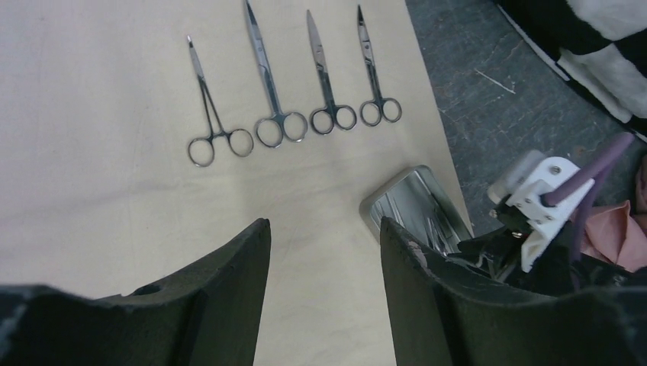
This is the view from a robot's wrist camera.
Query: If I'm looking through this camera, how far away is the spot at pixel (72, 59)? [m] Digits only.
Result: 0.290
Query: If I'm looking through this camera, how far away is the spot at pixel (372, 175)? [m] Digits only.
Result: 0.367
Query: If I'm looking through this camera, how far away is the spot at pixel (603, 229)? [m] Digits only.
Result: 0.435
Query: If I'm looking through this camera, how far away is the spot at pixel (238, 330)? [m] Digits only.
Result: 0.094
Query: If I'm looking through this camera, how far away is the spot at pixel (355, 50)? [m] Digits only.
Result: 0.369
